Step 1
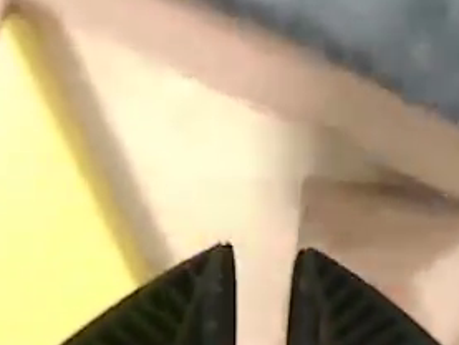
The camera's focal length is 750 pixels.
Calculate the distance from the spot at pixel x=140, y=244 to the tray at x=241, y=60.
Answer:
4 cm
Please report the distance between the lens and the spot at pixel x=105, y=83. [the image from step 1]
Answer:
13 cm
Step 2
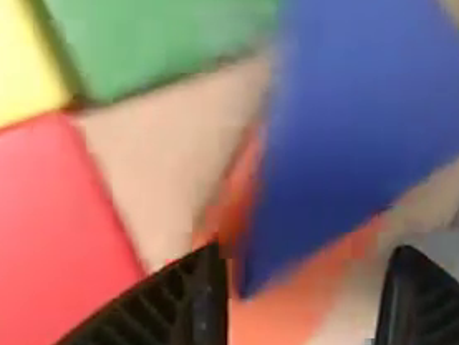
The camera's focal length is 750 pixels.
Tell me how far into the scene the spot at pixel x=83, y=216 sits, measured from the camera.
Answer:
12 cm
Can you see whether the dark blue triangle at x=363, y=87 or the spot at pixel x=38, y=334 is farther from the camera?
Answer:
the spot at pixel x=38, y=334
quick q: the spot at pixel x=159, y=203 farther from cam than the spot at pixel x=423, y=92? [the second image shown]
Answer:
yes
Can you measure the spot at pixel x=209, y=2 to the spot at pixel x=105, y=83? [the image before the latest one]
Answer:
2 cm
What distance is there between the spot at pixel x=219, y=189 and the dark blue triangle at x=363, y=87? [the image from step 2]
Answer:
3 cm
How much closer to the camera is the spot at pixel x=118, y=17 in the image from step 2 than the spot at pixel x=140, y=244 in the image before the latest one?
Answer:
4 cm
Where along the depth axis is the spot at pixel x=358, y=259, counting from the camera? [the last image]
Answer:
12 cm
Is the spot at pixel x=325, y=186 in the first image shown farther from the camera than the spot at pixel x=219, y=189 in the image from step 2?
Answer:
yes
